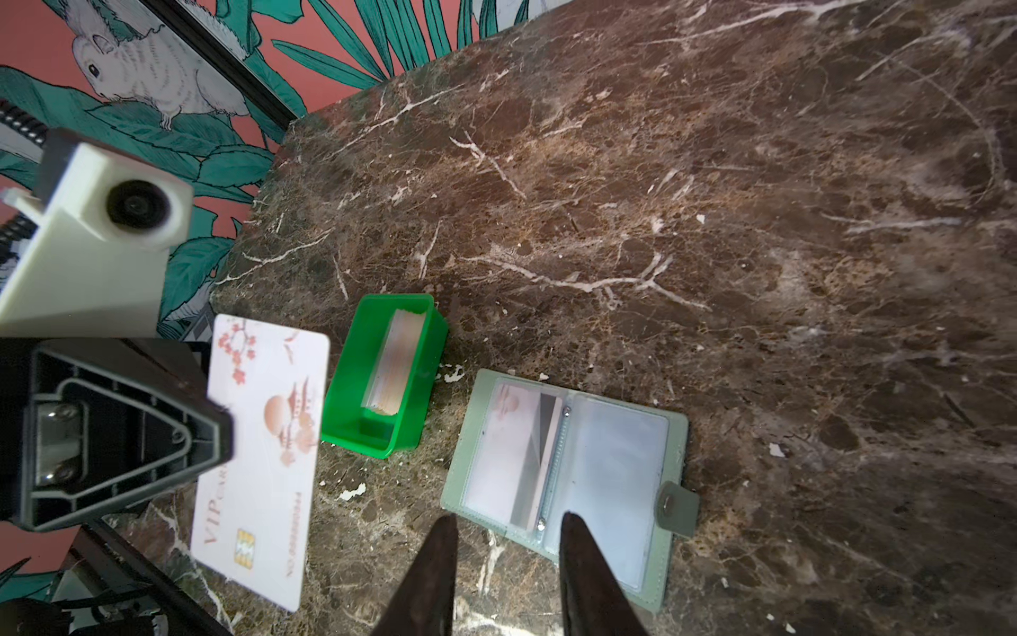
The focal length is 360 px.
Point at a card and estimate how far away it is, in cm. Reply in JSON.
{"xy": [270, 361], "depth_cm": 12.2}
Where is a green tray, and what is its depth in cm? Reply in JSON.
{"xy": [358, 422], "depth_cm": 34.4}
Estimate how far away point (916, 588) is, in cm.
16.2
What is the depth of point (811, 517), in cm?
18.6
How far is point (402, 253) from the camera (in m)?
0.418
